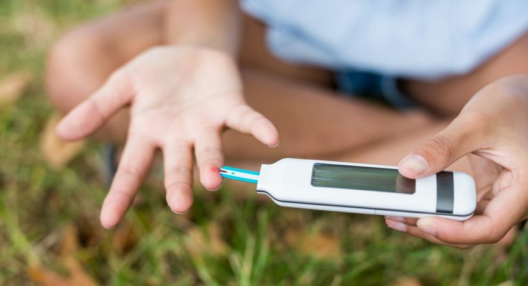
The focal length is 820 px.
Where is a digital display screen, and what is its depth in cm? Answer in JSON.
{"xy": [361, 178], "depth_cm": 46.6}
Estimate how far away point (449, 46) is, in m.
0.640
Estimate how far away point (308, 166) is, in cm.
47.5
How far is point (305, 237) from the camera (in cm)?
66.2
